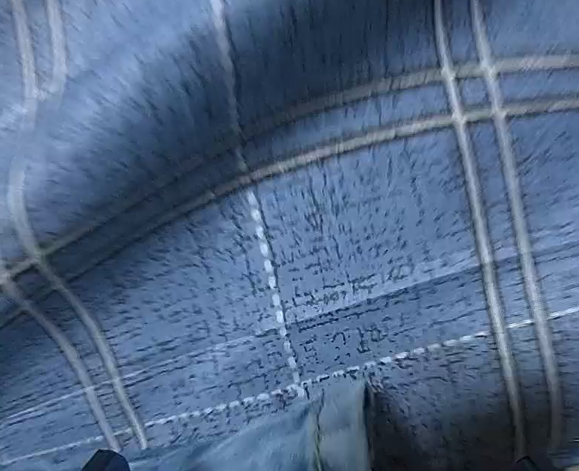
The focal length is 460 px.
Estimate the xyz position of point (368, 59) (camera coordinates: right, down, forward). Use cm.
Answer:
(2.0, -4.8, 11.6)

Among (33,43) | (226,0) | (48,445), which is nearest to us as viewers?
(226,0)

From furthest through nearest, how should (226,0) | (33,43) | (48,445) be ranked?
1. (48,445)
2. (33,43)
3. (226,0)

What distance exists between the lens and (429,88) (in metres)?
0.13

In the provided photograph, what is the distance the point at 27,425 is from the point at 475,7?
218mm

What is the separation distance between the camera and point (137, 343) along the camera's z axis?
14.3 centimetres

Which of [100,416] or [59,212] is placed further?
[100,416]

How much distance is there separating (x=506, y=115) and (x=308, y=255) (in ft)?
0.25

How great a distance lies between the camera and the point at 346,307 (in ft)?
0.46

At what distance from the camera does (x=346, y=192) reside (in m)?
0.14

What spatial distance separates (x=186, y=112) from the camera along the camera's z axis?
115 mm

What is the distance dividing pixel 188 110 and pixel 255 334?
0.07m

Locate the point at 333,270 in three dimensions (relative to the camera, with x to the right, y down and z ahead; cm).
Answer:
(1.3, 1.1, 13.9)

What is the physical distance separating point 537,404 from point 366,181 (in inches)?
3.80

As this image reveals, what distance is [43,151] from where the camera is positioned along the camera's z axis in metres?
0.12

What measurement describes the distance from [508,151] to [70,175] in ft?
0.42

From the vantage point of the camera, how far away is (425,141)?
0.13 meters

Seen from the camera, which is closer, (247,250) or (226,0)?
(226,0)

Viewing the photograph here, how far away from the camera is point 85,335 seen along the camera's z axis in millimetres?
137

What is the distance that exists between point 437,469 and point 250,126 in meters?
0.13

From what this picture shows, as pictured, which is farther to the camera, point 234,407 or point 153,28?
point 234,407

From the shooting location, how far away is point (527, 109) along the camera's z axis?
0.13 m

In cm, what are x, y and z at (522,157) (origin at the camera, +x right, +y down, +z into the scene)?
(7.3, -2.7, 13.2)
